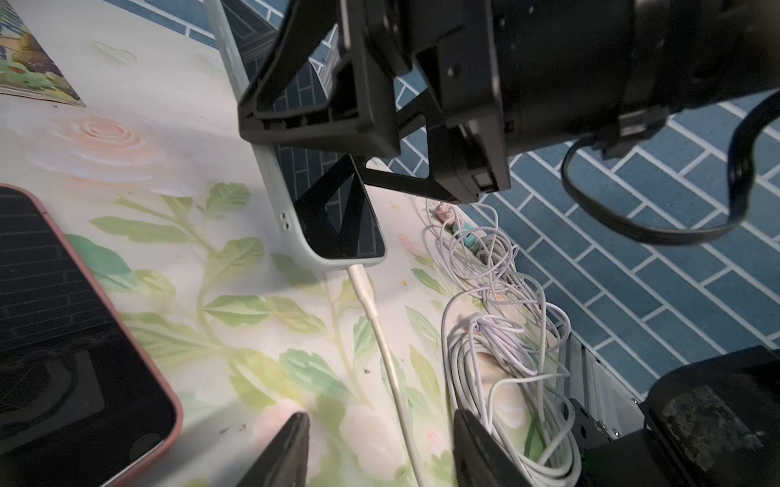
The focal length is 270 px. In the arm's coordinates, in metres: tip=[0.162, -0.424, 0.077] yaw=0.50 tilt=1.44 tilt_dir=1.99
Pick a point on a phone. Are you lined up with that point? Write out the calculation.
Phone: at (90, 408)
Where the gripper would land if lowered straight down: (301, 481)
Offset right in the image ≈ -0.088 m
Offset up in the image ≈ 0.004 m
Image right, in the arm's axes = (cos(yaw), sin(yaw)) = (cos(0.50), sin(0.50)) = (0.878, 0.479)
Image up, in the arm's axes = (-sin(yaw), cos(yaw)) = (-0.479, 0.878)
Move = offset right × image right + offset up × image up = -0.088 × (0.878, 0.479) + 0.004 × (-0.479, 0.878) = (-0.079, -0.039) m
New position = tip + move = (0.162, -0.424) + (-0.079, -0.039) = (0.083, -0.463) m
Distance to move = √((-0.079)² + (-0.039)²) = 0.088 m
Lined up (within 0.02 m)? 0.088 ≥ 0.02, so no
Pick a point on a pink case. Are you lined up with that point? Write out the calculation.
Pink case: at (142, 464)
Where the gripper would land if lowered straight down: (301, 481)
Offset right in the image ≈ -0.064 m
Offset up in the image ≈ -0.008 m, after correcting for the viewing angle (in raw pixels, the point is above the landing spot)
Image right, in the arm's axes = (cos(yaw), sin(yaw)) = (cos(0.50), sin(0.50)) = (0.878, 0.479)
Image up, in the arm's axes = (-sin(yaw), cos(yaw)) = (-0.479, 0.878)
Move = offset right × image right + offset up × image up = -0.064 × (0.878, 0.479) + (-0.008) × (-0.479, 0.878) = (-0.052, -0.038) m
New position = tip + move = (0.162, -0.424) + (-0.052, -0.038) = (0.110, -0.462) m
Distance to move = √((-0.052)² + (-0.038)²) = 0.064 m
Lined up (within 0.02 m)? 0.064 ≥ 0.02, so no
